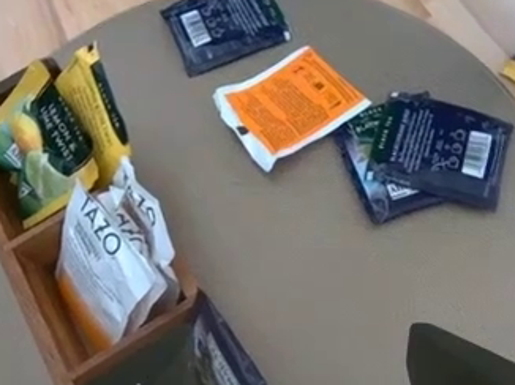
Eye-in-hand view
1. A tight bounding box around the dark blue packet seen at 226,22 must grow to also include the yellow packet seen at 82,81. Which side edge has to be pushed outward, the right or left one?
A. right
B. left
B
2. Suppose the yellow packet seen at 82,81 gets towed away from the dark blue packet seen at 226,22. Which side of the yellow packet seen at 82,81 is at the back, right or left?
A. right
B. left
A
